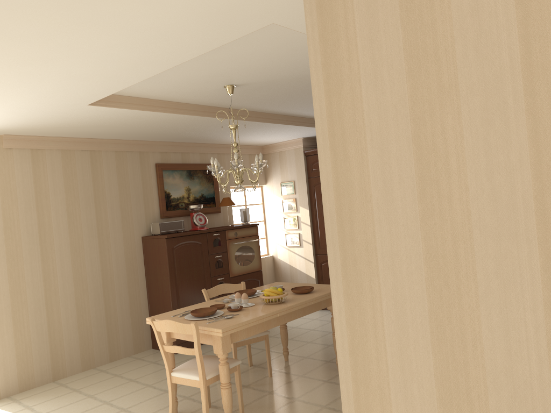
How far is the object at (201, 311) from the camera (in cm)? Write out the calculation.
Endpoints: (190, 313), (217, 310)
Actual size ≈ 20.4 cm
Apparent size = √((217 - 190)² + (313 - 310)²) = 27 px
Focal length ≈ 480 px
Depth = focal length × actual size / apparent size = 480 × 20.4 / 27 = 362.7 cm
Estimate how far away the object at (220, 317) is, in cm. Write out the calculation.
Endpoints: (207, 320), (233, 317)
Actual size ≈ 19.4 cm
Apparent size = √((233 - 207)² + (320 - 317)²) = 26 px
Depth = focal length × actual size / apparent size = 480 × 19.4 / 26 = 358.2 cm
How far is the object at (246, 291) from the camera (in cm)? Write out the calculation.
Endpoints: (234, 292), (256, 292)
Actual size ≈ 19.5 cm
Apparent size = 256 - 234 = 22 px
Depth = focal length × actual size / apparent size = 480 × 19.5 / 22 = 425.5 cm
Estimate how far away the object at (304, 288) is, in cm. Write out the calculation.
Endpoints: (291, 288), (313, 288)
Actual size ≈ 19.2 cm
Apparent size = 313 - 291 = 22 px
Depth = focal length × actual size / apparent size = 480 × 19.2 / 22 = 418.9 cm
